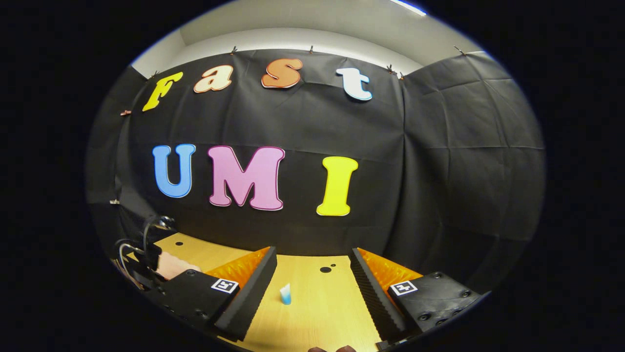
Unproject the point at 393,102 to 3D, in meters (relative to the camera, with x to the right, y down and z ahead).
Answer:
(0.457, -0.499, 0.710)

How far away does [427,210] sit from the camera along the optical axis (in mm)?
605

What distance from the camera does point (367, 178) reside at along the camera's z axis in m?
0.715

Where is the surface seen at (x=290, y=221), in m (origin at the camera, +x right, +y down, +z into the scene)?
(-0.108, 0.218, 0.698)

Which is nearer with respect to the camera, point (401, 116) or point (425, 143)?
point (425, 143)

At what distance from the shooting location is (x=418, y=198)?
2.175ft

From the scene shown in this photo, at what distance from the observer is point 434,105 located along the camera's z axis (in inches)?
21.40

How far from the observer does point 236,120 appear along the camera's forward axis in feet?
1.962

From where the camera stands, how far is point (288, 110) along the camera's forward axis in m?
0.633

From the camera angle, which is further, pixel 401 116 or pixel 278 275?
pixel 401 116

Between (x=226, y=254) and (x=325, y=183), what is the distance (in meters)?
0.675

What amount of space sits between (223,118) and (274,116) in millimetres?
245

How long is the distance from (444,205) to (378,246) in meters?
0.456

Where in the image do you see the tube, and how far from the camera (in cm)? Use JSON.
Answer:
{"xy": [285, 295], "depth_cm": 37.2}

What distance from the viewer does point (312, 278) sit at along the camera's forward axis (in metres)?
0.580

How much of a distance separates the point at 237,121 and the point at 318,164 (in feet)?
1.408

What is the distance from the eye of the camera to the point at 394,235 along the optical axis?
0.757 meters
